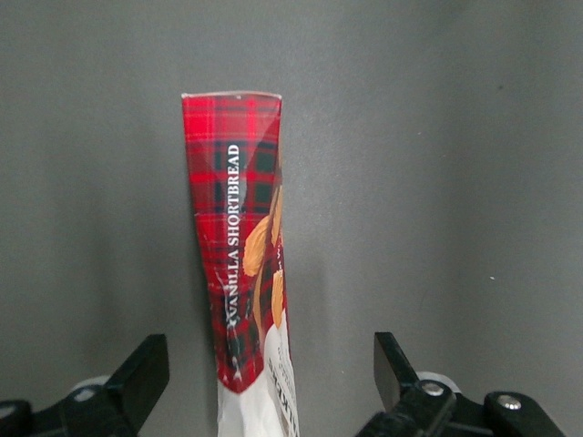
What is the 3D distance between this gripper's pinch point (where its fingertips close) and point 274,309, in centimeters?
4.5

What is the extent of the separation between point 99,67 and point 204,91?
70 mm

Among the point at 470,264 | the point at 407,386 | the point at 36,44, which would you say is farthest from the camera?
the point at 470,264

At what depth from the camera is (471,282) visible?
0.278 meters

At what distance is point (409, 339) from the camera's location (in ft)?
0.901

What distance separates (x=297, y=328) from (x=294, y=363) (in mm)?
27

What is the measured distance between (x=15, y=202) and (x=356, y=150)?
0.775ft

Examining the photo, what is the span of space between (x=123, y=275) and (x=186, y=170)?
3.35 inches

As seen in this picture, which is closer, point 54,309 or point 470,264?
point 54,309

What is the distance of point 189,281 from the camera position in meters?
0.251

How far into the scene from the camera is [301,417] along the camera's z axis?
0.880 ft

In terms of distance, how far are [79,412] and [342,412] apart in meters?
0.222

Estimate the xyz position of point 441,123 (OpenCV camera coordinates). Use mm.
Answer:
(112, -76, 267)

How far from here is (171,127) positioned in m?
0.244

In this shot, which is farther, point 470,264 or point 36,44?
point 470,264

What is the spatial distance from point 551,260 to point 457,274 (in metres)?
0.081

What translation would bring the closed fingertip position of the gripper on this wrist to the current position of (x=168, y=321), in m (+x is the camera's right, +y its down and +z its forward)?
(-0.078, 0.018, 0.087)

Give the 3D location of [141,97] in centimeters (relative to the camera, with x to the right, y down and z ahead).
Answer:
(-10.4, -8.6, 24.0)

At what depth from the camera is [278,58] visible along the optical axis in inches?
9.83

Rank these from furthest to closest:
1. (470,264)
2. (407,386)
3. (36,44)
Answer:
(470,264), (36,44), (407,386)

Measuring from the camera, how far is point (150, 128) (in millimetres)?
242

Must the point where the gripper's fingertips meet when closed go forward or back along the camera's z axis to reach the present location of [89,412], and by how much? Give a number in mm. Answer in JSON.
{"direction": "back", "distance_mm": 69}

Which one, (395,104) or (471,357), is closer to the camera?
(395,104)

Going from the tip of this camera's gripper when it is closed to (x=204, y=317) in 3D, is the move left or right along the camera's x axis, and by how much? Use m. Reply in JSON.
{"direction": "left", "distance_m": 0.052}

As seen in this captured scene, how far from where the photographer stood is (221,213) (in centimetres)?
14.2

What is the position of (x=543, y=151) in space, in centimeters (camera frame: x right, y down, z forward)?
(19.7, -5.7, 27.7)

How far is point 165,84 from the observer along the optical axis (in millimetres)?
242
